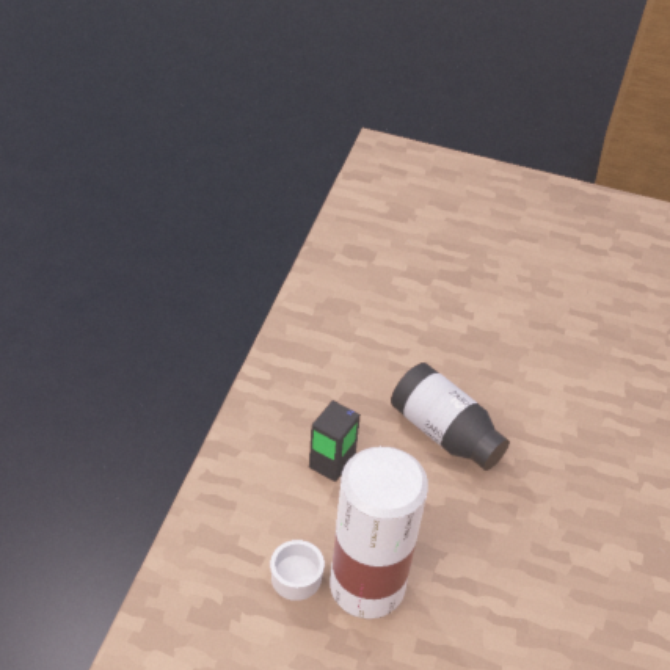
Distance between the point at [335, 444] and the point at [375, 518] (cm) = 14.3 centimetres
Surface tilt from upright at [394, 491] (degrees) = 90 degrees
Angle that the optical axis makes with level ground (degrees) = 47 degrees
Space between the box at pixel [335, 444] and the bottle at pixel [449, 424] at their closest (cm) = 4.9 centimetres
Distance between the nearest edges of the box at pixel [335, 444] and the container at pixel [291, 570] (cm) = 6.8 centimetres
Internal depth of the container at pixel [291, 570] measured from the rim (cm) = 1.5 centimetres
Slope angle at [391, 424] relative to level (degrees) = 0 degrees
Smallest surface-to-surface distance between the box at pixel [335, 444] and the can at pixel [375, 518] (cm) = 6.4 centimetres
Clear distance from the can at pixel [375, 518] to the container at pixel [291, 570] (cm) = 0.6 centimetres
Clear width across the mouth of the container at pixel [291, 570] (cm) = 3.1 centimetres
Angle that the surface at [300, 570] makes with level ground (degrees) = 0 degrees
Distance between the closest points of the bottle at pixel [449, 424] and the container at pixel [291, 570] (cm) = 13.5 centimetres
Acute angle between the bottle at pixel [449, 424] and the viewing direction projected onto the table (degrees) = 47 degrees
